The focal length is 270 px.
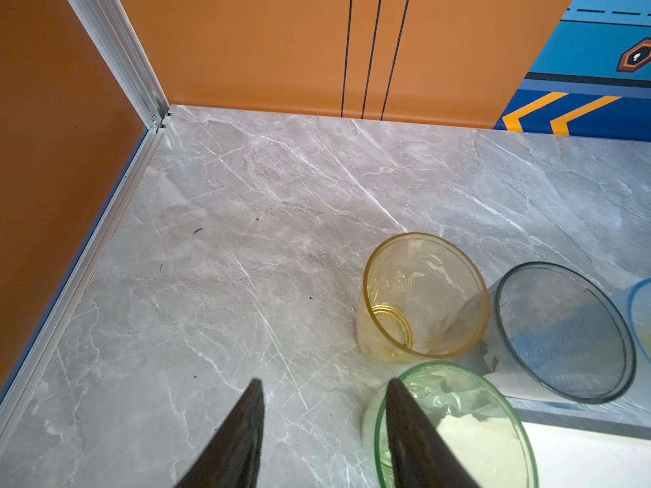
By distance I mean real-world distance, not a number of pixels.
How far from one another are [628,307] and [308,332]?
0.843 ft

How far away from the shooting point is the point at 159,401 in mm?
273

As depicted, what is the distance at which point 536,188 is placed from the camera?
0.407m

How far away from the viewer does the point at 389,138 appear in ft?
1.473

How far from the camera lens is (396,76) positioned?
43.3 centimetres

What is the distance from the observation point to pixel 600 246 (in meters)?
0.364

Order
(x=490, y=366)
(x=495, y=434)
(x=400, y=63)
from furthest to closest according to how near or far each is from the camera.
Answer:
(x=400, y=63) → (x=490, y=366) → (x=495, y=434)

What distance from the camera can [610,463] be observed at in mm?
255

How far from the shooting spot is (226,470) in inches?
2.43

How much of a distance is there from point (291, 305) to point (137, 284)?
0.608ft

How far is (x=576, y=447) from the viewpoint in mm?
260

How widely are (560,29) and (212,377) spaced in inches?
23.42

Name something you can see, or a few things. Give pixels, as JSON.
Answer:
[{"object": "green glass", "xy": [473, 422]}]

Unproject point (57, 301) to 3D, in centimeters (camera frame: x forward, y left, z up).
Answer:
(36.1, 35.1, -7.1)

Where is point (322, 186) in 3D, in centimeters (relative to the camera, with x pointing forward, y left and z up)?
(39.9, 0.5, 7.8)

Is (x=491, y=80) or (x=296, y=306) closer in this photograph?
(x=296, y=306)

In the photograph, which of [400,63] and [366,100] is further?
[366,100]

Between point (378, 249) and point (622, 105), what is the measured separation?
0.552 meters
